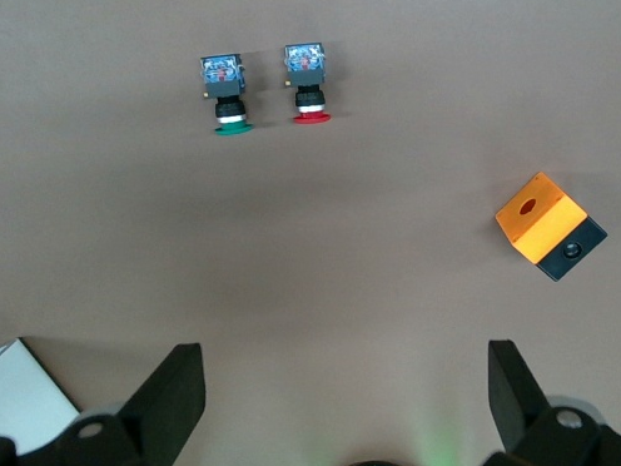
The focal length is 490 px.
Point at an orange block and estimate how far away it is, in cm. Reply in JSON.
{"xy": [541, 214], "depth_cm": 47.4}
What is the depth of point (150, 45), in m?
0.485
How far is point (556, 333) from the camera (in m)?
0.602
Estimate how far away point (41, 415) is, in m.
0.569
